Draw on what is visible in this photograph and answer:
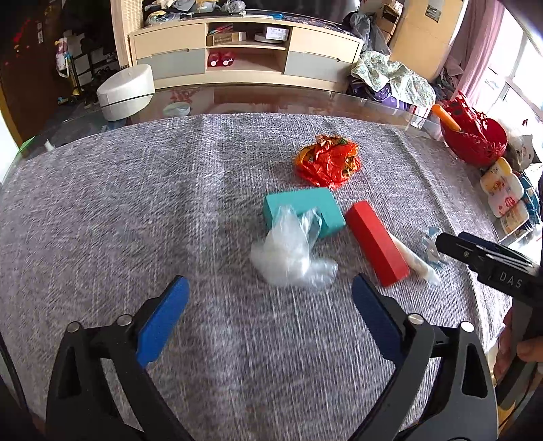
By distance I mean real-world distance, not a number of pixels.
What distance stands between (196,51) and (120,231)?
4.276ft

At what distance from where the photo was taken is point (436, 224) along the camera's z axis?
8.15 inches

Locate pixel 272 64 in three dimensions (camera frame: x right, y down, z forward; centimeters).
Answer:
(0.2, -107.9, 117.5)

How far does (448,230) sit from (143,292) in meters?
0.339

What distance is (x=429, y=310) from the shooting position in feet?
0.485

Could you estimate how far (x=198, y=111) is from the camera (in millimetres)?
265

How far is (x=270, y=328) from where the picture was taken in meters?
0.132

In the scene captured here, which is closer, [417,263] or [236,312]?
[236,312]

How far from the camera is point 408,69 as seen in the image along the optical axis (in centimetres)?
99.8

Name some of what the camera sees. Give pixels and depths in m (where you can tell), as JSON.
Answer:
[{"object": "teal block", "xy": [304, 207], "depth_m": 0.166}, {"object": "grey cloth", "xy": [136, 210], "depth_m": 0.164}, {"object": "crumpled orange wrapper", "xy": [328, 163], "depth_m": 0.189}, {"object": "crumpled clear plastic bag", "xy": [288, 254]}]

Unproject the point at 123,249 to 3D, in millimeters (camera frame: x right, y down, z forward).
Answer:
(-126, 26, 143)

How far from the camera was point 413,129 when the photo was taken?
34.0 cm

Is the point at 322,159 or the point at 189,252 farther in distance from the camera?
the point at 322,159

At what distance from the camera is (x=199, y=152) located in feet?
0.679

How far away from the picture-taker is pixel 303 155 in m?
0.193

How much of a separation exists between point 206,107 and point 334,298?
0.986 ft

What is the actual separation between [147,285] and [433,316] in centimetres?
25.9

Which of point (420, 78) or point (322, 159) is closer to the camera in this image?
point (322, 159)
